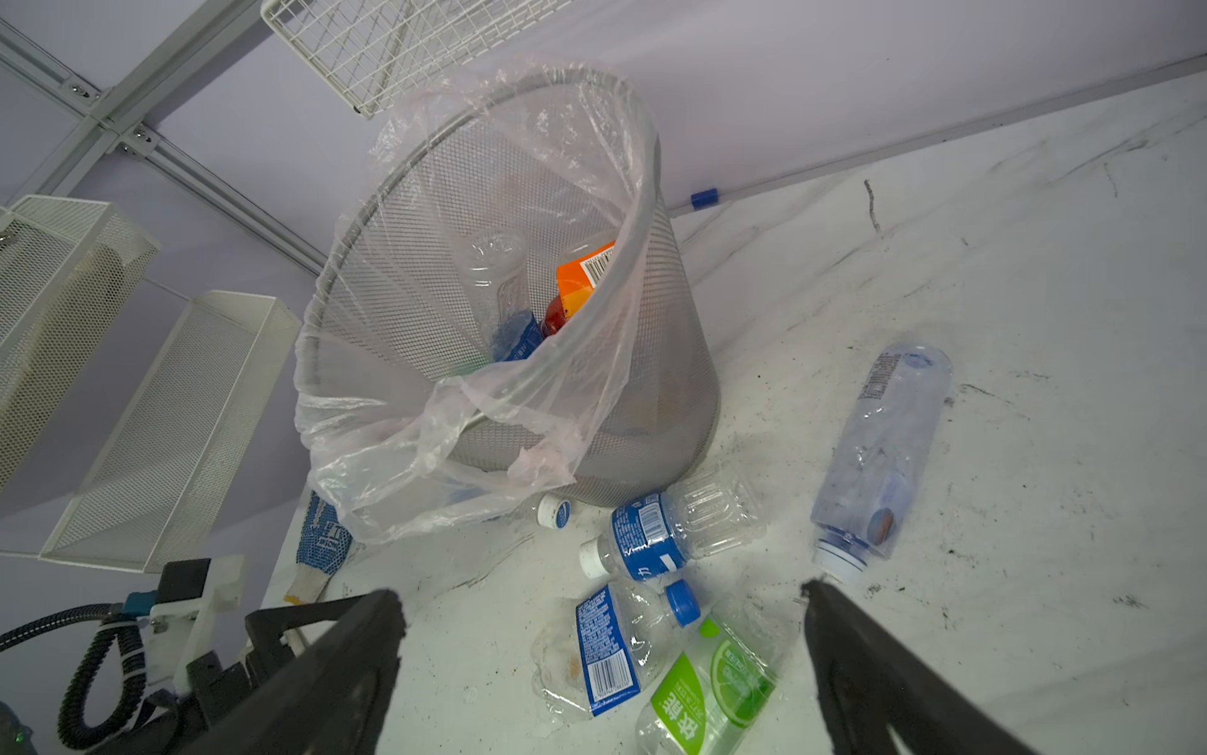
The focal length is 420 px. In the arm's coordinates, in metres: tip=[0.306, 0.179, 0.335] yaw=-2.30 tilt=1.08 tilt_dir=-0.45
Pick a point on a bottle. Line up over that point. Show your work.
Bottle: at (865, 496)
Spot straight below the gripper: (775, 629)
Offset right in the picture ≈ 0.084 m
Offset up in the picture ≈ 0.077 m
Picture right, in the arm's axes = (cos(yaw), sin(yaw)) = (cos(-2.30), sin(-2.30)) = (-0.666, -0.746)
Picture up, in the arm's axes = (-sin(yaw), cos(yaw)) = (0.746, -0.666)
Move = offset right × picture right + offset up × picture up = 0.084 × (-0.666, -0.746) + 0.077 × (0.746, -0.666) = (0.001, -0.114) m
Target = tip + move = (0.306, 0.179) + (0.001, -0.114) = (0.307, 0.065) m
Distance to move = √(0.001² + (-0.114)²) = 0.114 m
Already lined up (within 0.02 m)? 0.114 ≥ 0.02, so no
